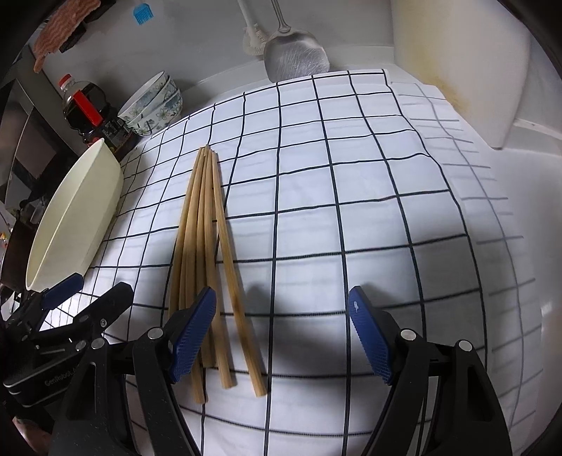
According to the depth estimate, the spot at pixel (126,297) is 11 cm from the camera.
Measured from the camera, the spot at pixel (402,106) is 18 cm away.
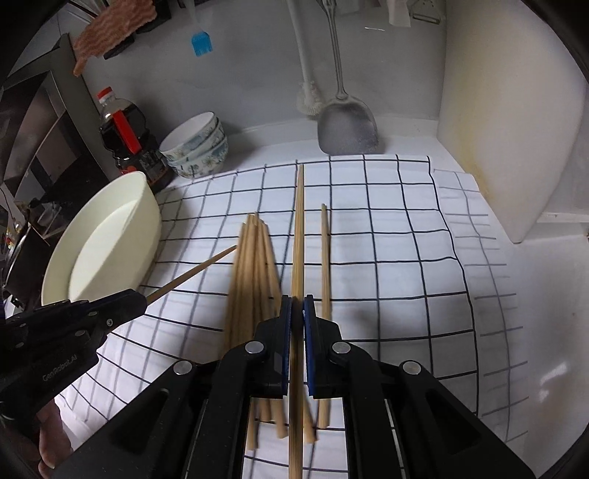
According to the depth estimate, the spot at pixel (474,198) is 23 cm from the camera.
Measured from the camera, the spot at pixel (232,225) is 28 cm away.
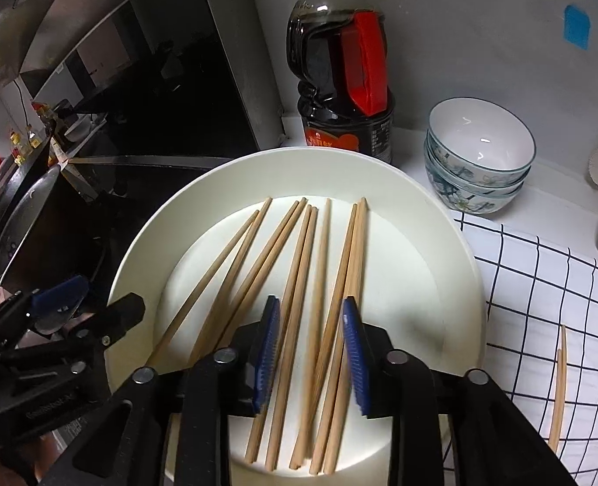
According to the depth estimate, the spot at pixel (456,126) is 22 cm from the camera.
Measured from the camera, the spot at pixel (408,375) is 6 cm away.
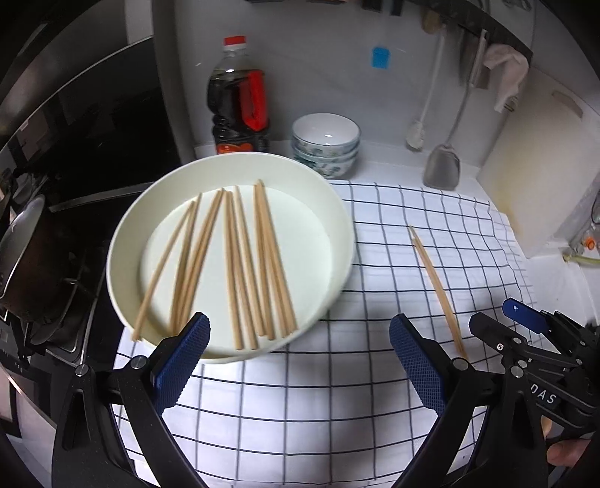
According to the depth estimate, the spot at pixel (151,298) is 23 cm from the camera.
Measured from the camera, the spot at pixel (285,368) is 22 cm away.
